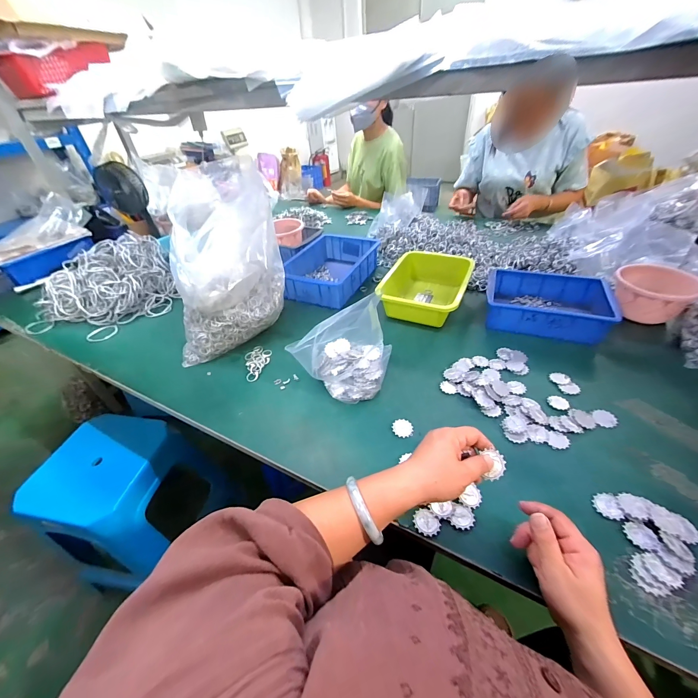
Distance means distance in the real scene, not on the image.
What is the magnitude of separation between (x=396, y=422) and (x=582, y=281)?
54.6 cm

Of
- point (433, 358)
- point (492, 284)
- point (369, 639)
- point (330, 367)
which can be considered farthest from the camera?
point (492, 284)

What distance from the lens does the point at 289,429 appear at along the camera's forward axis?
549 mm

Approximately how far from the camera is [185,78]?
628mm

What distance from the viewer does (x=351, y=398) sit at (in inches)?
22.25

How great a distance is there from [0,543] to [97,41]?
1700 millimetres

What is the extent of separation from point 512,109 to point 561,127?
7.29 inches

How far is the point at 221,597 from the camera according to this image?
203mm

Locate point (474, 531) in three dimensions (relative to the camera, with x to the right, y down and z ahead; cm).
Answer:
(16.1, 23.3, 39.5)

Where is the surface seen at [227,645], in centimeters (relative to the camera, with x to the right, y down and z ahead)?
(-5.9, 14.4, 15.0)

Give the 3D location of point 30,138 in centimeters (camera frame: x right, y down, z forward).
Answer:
(-106.9, -70.6, 103.5)

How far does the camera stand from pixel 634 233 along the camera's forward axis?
75.5 centimetres

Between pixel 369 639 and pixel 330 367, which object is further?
pixel 330 367

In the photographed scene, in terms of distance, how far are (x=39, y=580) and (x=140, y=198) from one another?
130.6cm

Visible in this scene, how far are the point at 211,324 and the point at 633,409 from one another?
31.15 inches

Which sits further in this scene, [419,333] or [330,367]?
[419,333]

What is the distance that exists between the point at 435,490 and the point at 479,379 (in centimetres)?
32.5

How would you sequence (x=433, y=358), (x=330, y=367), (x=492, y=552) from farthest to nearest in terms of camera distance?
(x=433, y=358) → (x=330, y=367) → (x=492, y=552)

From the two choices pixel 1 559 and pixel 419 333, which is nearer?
pixel 419 333

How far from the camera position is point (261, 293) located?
2.215 feet

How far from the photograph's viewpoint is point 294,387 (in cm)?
60.8

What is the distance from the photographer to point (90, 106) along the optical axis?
0.803m

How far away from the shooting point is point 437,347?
67.6 cm
